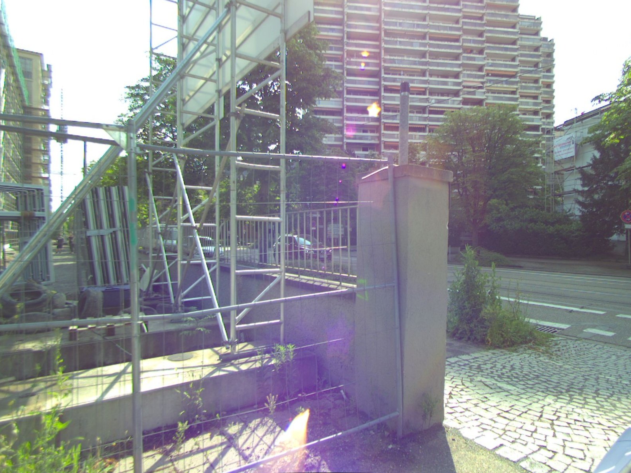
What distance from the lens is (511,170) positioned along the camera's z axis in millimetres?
22408

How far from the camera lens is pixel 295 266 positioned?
4.42 m

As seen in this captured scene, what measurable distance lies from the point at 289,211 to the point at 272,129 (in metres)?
0.99

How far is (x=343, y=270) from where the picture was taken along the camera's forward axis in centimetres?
333

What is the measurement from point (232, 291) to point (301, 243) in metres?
1.71

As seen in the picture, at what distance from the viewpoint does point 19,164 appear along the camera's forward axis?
59168 millimetres

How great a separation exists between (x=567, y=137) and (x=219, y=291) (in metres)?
38.4

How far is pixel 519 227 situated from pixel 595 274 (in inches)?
466

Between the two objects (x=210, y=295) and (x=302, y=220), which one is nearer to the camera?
(x=302, y=220)

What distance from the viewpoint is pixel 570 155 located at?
1377 inches

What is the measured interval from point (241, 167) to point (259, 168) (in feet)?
3.00

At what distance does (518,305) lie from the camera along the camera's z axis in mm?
9208

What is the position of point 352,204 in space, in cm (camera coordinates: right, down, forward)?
(30, -25, 316)

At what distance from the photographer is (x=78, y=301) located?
5036 mm

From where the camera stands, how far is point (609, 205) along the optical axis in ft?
71.2

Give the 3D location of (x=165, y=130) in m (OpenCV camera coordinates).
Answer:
(-1.98, -1.35, 5.21)

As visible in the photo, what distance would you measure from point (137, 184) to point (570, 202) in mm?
38625

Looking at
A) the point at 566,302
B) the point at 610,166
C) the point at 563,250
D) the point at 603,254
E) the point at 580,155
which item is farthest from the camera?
the point at 580,155

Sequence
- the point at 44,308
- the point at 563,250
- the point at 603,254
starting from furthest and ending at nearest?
the point at 563,250
the point at 603,254
the point at 44,308

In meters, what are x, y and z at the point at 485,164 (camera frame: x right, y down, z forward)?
(10.69, -4.38, 24.26)

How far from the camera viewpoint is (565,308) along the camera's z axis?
28.4 ft

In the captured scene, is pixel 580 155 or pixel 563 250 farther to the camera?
pixel 580 155

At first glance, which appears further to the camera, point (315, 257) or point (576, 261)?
point (576, 261)
